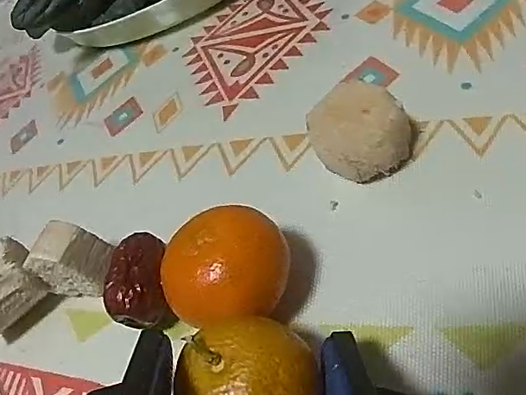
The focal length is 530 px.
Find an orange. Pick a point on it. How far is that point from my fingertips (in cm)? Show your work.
Where the fingertips would meet: at (247, 353), depth ≈ 12.9 cm
Orange: at (224, 264), depth ≈ 13.0 cm
Ahead = object depth − fingertip depth = 13.0 − 12.9 = 0.1 cm
Right of the fingertips ≈ -0.6 cm
Down from the fingertips ≈ -2.2 cm
Total distance = √(ahead² + right² + down²) = √(0.1² + (-0.6)² + (-2.2)²) = 2.3 cm
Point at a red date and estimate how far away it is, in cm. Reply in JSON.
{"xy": [132, 296], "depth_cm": 14.8}
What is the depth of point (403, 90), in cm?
17.8
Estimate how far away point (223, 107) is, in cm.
21.1
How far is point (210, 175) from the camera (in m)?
0.191
